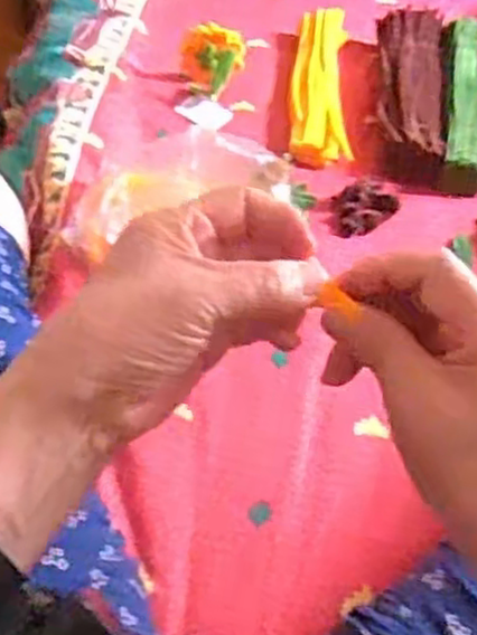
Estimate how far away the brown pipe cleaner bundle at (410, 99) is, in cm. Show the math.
Edges: (409, 9), (411, 185)
Physical size ≈ 20.4 cm
Apparent size = √((411 − 409)² + (185 − 9)²) = 176 px
Focal length ≈ 810 px
Depth = focal length × physical size / apparent size = 810 × 20.4 / 176 = 93.9 cm
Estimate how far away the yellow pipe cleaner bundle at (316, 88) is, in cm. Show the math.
Edges: (312, 10), (320, 169)
Physical size ≈ 18.5 cm
Apparent size = √((320 − 312)² + (169 − 10)²) = 159 px
Depth = focal length × physical size / apparent size = 810 × 18.5 / 159 = 94.2 cm
